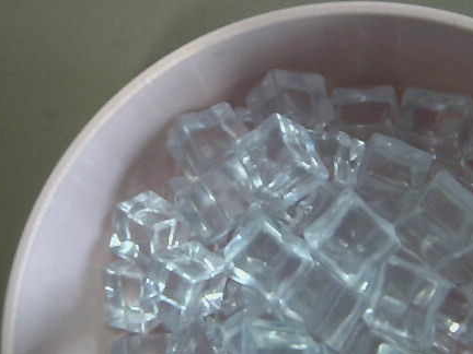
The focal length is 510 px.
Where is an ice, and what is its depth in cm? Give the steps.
Location: (349, 236)
Edges: (325, 212), (378, 265)
Size in pixels = sqrt((378 - 325)^2 + (265 - 212)^2) = 75 px
Actual size ≈ 2.6 cm
Distance = focal length * actual size / size in pixels = 510 * 2.6 / 75 = 17.7 cm
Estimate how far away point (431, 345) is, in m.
0.176
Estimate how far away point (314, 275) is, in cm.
17.6
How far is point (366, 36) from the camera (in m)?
0.155
